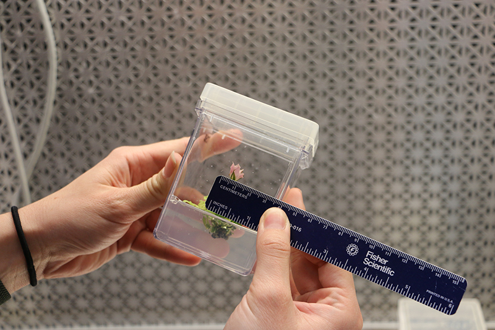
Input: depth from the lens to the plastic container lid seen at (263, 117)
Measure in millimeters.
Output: Roughly 238 millimeters from the viewpoint.
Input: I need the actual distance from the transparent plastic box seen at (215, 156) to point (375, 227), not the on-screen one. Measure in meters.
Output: Looks like 0.195 meters.
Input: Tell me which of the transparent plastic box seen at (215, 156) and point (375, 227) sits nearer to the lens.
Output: The transparent plastic box seen at (215, 156), by the look of it.
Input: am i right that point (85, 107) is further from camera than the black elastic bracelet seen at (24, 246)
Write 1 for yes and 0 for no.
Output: 1
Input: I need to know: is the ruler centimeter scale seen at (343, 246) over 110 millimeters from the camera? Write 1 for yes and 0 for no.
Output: 1
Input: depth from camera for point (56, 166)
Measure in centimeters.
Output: Roughly 37.5 centimeters.
